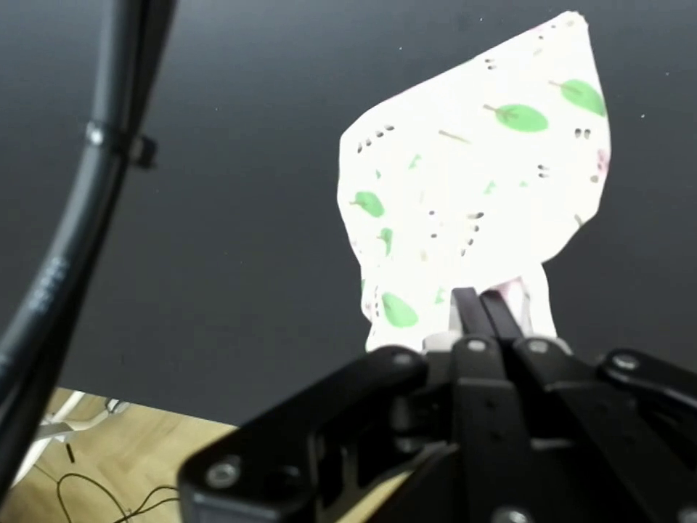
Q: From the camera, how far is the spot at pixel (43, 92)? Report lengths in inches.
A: Looks like 22.3 in.
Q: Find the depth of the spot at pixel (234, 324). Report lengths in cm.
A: Depth: 56.2 cm.
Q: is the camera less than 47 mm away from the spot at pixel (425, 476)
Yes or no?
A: no
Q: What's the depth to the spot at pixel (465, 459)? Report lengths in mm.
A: Close to 81 mm.
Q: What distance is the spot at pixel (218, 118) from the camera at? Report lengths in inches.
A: Approximately 19.8 in.
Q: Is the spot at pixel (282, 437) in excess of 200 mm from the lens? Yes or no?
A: no
